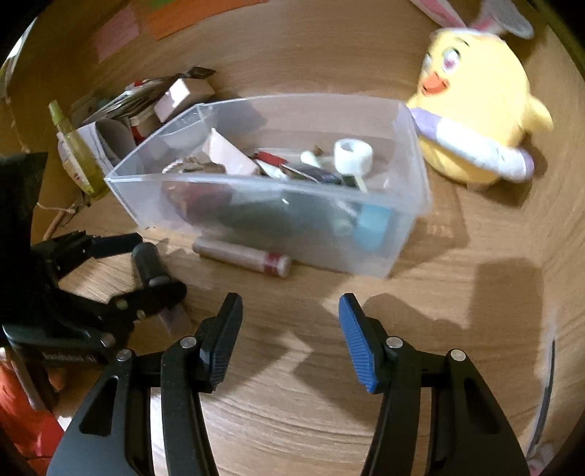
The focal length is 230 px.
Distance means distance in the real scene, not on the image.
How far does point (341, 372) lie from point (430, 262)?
10.3 centimetres

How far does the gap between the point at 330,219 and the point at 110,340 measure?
5.12 inches

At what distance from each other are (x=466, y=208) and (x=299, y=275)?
0.590 ft

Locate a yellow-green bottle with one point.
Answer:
(73, 157)

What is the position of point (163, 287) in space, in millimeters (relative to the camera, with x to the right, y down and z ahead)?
(-79, 28, 126)

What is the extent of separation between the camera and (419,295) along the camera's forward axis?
0.133 m

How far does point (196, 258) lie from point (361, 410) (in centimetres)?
16.8

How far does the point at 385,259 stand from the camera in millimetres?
127

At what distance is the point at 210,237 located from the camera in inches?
7.23

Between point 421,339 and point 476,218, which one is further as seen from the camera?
point 476,218

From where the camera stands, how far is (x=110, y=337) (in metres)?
0.078

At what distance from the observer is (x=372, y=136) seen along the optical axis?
0.213 metres

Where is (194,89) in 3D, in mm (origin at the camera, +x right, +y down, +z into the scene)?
(-136, -221, 252)

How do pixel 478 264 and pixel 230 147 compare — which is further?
pixel 230 147

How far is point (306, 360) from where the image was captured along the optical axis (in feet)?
0.397

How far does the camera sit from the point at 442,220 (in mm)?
168

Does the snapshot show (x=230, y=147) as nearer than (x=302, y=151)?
Yes

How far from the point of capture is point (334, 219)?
113 millimetres
